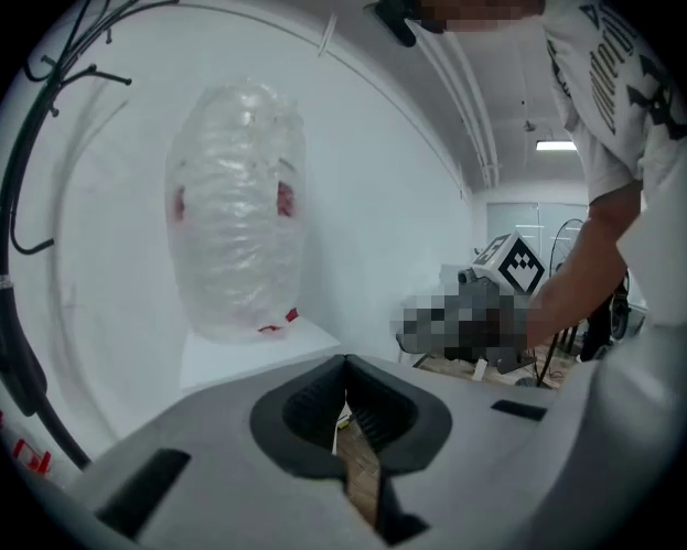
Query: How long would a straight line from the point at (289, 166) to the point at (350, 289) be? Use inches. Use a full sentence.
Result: The 3D distance between the point at (289, 166) and the point at (350, 289) comes to 21.4 inches.
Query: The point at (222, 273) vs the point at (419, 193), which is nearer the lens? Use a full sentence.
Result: Of the point at (222, 273) and the point at (419, 193), nearest the camera position is the point at (222, 273).
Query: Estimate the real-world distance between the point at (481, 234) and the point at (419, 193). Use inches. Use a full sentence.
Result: Between the point at (481, 234) and the point at (419, 193), the distance is 89.1 inches.
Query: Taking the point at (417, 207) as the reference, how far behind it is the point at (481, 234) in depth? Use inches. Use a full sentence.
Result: Seen from the camera, the point at (481, 234) lies further off than the point at (417, 207) by about 52.0 inches.
